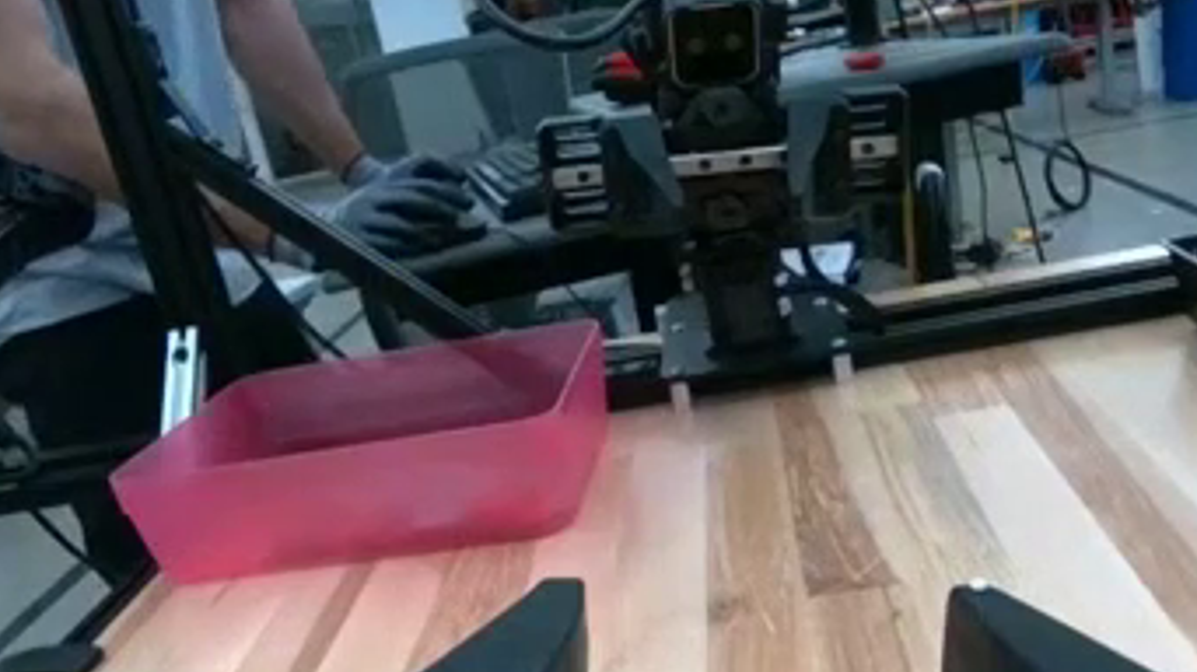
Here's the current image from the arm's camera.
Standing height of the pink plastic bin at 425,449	6.4 centimeters
